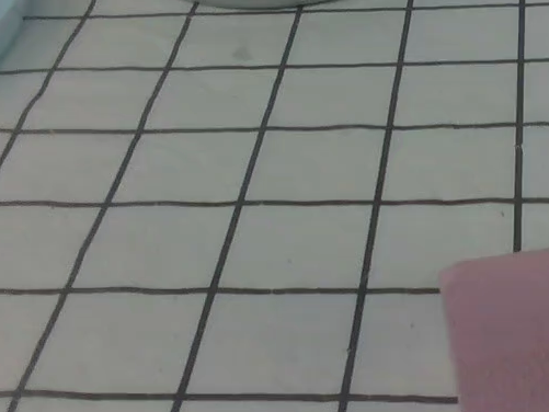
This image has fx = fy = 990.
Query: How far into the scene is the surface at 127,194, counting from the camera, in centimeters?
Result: Around 36.8 centimeters.
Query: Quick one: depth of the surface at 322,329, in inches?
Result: Around 12.0 inches.
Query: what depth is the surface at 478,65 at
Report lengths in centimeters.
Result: Around 38.7 centimeters.
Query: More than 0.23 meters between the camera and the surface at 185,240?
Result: Yes.
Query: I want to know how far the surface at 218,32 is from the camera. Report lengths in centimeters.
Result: Around 43.8 centimeters.
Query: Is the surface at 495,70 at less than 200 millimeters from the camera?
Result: No.
